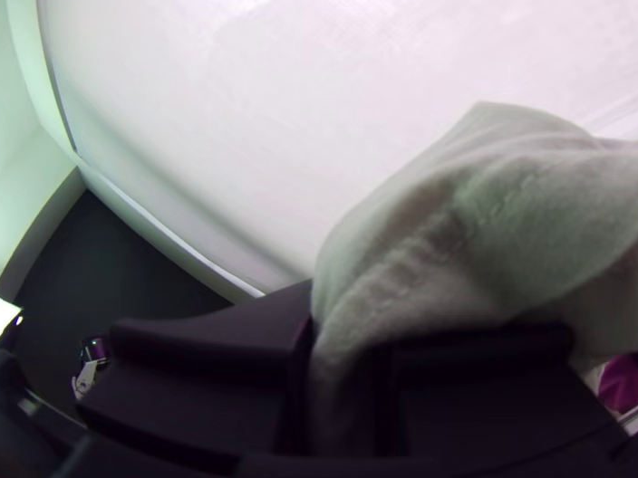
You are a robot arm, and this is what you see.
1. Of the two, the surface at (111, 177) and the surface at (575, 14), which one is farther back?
surface at (111, 177)
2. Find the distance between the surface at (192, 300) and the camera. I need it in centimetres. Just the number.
167.6
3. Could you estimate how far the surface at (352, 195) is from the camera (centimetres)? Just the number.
50.2
